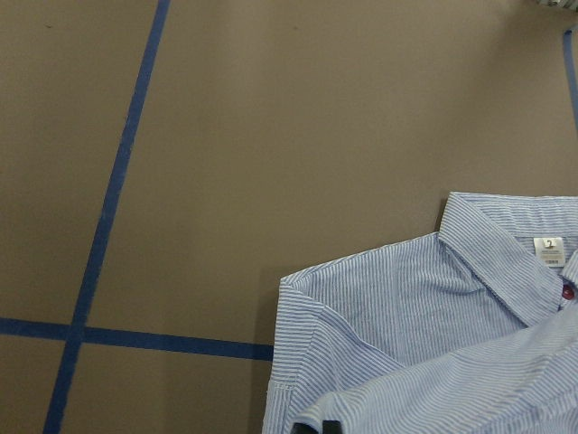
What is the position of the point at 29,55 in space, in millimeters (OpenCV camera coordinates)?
(-207, -131, 333)

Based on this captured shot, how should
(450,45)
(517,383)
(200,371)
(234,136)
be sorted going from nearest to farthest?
(517,383), (200,371), (234,136), (450,45)

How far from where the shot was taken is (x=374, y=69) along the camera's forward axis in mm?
374

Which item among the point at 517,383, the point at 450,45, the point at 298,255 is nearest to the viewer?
the point at 517,383

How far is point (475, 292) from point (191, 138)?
9.37 inches

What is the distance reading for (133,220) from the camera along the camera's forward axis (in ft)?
0.974

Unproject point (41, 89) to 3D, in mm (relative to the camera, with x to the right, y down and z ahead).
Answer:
(-191, -100, 324)

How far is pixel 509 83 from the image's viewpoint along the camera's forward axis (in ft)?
1.269

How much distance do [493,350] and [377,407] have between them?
99 mm

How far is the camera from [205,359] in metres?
0.270

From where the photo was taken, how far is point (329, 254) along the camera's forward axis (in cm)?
30.8

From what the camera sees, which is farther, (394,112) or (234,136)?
(394,112)

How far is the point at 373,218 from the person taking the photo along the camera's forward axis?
12.73 inches

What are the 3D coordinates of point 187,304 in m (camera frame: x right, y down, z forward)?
(-0.068, 0.057, 0.281)

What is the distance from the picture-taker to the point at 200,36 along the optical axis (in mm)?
362

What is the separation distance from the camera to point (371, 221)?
12.69 inches

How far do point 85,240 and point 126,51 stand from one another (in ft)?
0.535

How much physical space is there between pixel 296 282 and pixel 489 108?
24.4cm

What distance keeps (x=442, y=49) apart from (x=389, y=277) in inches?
9.21

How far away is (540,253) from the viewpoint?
31.6 cm

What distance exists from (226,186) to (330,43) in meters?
0.169

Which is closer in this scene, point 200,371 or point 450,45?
point 200,371

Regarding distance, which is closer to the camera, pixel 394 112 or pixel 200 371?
pixel 200 371
